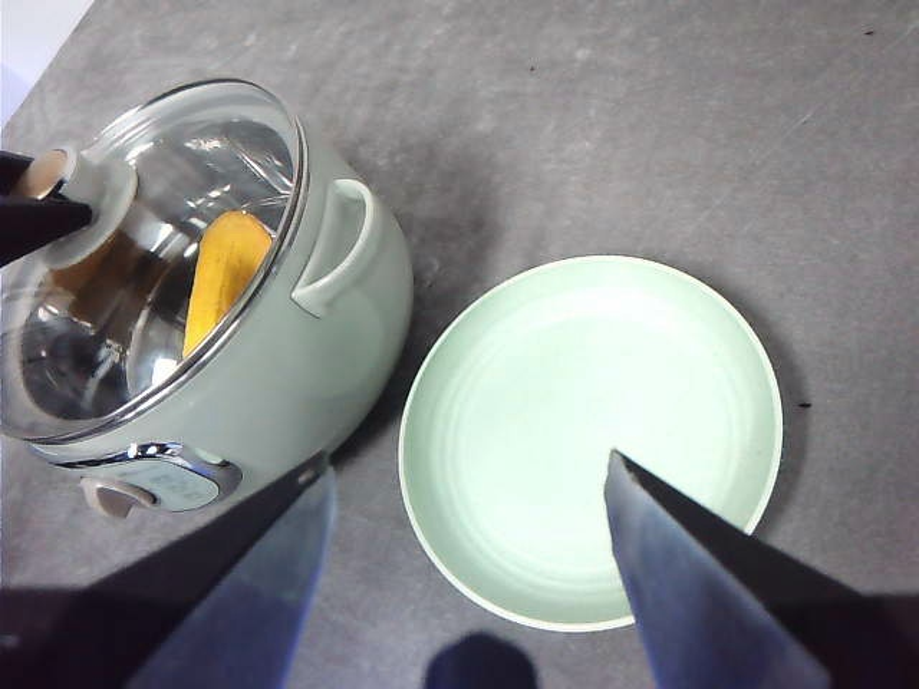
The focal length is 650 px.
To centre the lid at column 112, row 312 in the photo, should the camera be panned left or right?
left
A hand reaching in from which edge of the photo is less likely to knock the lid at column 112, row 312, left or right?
right
